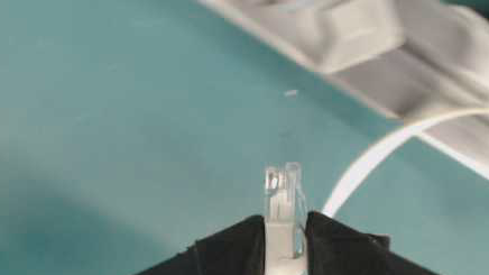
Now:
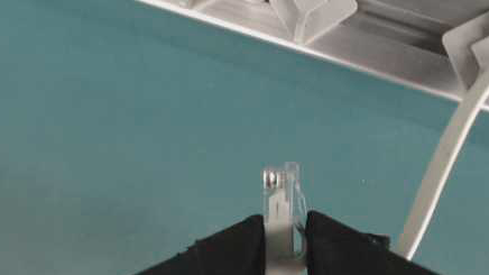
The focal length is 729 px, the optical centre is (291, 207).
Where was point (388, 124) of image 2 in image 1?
[138, 18]
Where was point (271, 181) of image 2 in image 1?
moved
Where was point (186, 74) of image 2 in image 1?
out of view
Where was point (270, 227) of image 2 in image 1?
moved
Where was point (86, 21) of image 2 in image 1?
out of view
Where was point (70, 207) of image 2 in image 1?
out of view
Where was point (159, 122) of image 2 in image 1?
out of view
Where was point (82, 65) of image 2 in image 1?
out of view
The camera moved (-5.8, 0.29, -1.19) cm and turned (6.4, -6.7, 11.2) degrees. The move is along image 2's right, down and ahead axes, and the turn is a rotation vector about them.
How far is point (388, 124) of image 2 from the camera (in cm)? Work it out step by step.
Match in image 1: (138, 18)
Lens distortion: small
Without the rotation = (138, 18) rotated by (-6.4, 6.7, -11.2) degrees = (202, 129)
Parallax in x = 202 - 388 = -186 px
Pixels from centre = 202 - 291 = -89 px
Depth = (focal length · move right - pixels from centre · move ahead) / parallax = (729 · (-5.8) - (-89) · (-1.19)) / (-186) = (-4228.2 - 105.91) / (-186) = -4334.11 / (-186) = 23.3 cm
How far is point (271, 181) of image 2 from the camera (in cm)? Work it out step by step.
Match in image 1: it moved, so can't triangulate
Depth ≈ 16.0 cm
